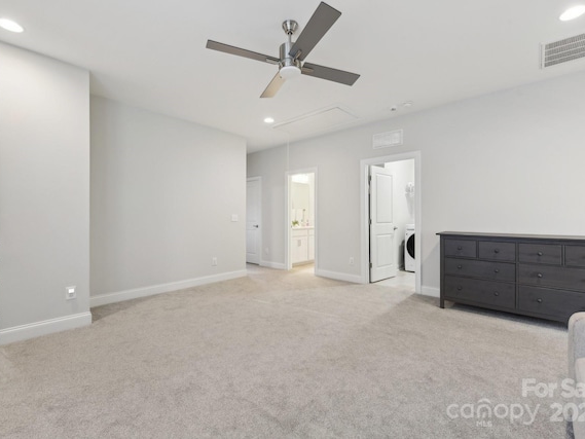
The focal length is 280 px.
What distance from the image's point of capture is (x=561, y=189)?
117 inches

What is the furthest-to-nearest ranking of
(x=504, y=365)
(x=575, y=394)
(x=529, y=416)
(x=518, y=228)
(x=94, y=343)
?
(x=518, y=228), (x=94, y=343), (x=504, y=365), (x=529, y=416), (x=575, y=394)

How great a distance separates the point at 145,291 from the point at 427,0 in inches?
172

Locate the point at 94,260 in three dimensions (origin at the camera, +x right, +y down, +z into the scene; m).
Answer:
(-2.43, 0.50, 3.53)

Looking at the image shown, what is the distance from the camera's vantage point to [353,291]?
4117 millimetres

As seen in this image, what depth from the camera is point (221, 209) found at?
490 centimetres

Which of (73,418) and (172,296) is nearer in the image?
(73,418)

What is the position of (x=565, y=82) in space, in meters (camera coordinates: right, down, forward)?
(2.89, -1.44, 2.92)

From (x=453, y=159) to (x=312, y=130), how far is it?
7.41 ft

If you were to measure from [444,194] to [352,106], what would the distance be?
1722mm

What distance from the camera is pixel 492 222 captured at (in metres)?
3.38

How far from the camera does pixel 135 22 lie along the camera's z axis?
221 centimetres

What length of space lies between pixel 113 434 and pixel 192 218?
131 inches

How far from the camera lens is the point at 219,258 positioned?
4.87 m

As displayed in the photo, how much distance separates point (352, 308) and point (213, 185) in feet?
9.76

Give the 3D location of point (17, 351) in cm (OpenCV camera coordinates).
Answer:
(-226, 108, 239)

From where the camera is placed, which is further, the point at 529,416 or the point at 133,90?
the point at 133,90

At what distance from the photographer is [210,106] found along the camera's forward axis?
3826mm

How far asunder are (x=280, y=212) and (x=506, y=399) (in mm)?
4748

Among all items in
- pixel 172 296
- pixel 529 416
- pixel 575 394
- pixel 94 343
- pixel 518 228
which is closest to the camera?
pixel 575 394

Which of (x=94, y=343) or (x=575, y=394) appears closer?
(x=575, y=394)

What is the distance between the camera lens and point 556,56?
8.35 feet

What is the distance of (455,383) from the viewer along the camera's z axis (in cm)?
181
